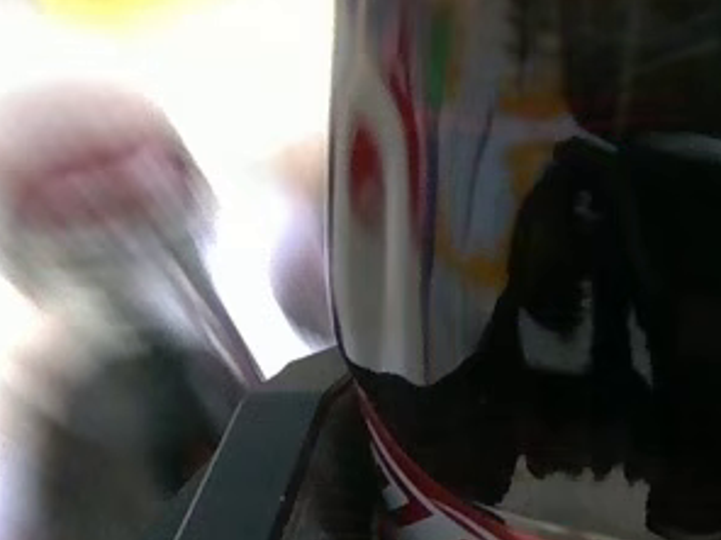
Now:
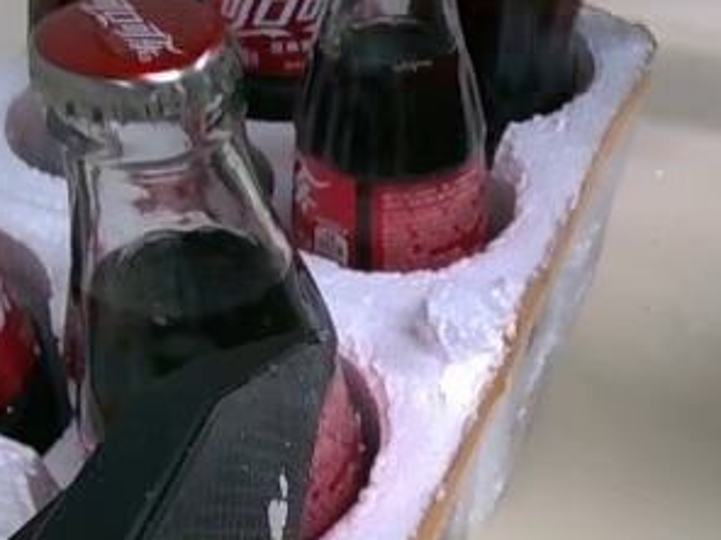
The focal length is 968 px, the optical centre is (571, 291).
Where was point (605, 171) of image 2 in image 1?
out of view
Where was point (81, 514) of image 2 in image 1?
on the gripper
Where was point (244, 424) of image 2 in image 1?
on the gripper
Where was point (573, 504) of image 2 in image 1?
out of view
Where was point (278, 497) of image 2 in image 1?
on the gripper
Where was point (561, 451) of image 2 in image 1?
out of view
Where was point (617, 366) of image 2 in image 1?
out of view
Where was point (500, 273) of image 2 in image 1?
out of view
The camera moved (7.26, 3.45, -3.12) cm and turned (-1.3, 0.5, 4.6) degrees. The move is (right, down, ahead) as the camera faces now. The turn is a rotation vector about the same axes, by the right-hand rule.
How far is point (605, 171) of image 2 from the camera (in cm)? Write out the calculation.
Match in image 1: out of view, so can't triangulate
Estimated depth ≈ 30.3 cm
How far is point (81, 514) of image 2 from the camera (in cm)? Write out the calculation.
Match in image 1: it moves with the camera, so can't triangulate
Estimated depth ≈ 6.5 cm
